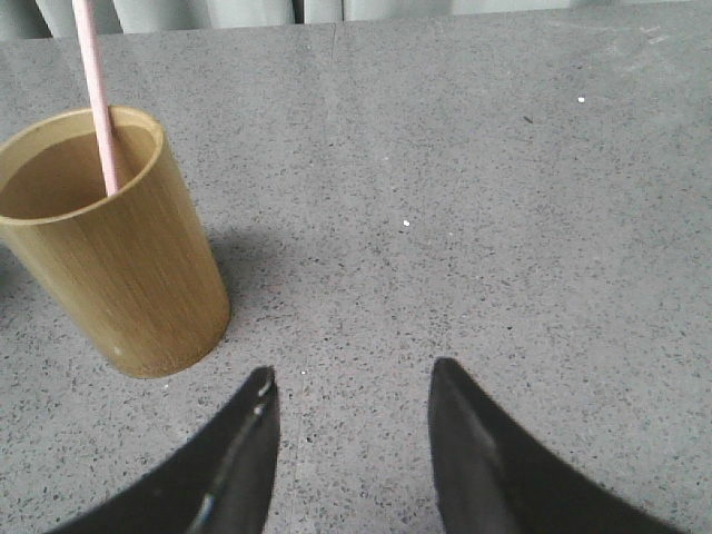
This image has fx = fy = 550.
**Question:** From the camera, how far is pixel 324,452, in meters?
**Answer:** Approximately 0.280 m.

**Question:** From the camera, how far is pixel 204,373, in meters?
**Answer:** Approximately 0.314 m.

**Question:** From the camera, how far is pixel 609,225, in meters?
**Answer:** Approximately 0.369 m.

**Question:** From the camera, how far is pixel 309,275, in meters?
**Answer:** Approximately 0.358 m.

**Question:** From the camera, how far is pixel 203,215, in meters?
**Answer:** Approximately 0.402 m.

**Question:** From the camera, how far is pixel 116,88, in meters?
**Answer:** Approximately 0.526 m.

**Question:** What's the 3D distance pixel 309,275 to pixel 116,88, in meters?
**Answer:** Approximately 0.311 m.

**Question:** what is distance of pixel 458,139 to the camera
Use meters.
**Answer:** Approximately 0.440 m.

